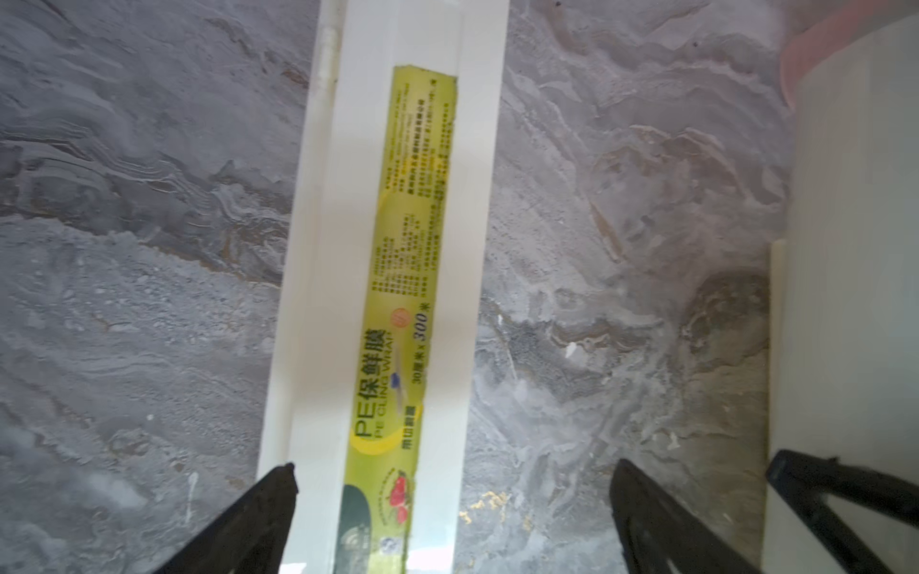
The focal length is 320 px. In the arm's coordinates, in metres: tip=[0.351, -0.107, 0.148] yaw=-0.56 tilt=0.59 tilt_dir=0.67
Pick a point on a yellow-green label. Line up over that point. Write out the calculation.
Yellow-green label: at (378, 497)
Spot straight below the gripper: (429, 428)
Error right in the image ≈ -0.020 m
Error up in the image ≈ -0.024 m
Image right, in the arm's axes = (cos(yaw), sin(yaw)) = (cos(-0.56), sin(-0.56)) = (0.847, -0.531)
Image up, in the arm's axes = (-sin(yaw), cos(yaw)) = (0.531, 0.847)
Move = error right * image right + error up * image up = -0.020 * (0.847, -0.531) + (-0.024) * (0.531, 0.847) = (-0.030, -0.010) m
Target = tip + move = (0.351, -0.107) + (-0.030, -0.010) = (0.321, -0.117) m
Length of the move = sqrt((-0.030)^2 + (-0.010)^2) = 0.032 m
Lined up to begin with (within 0.02 m)? 0.032 >= 0.02, so no
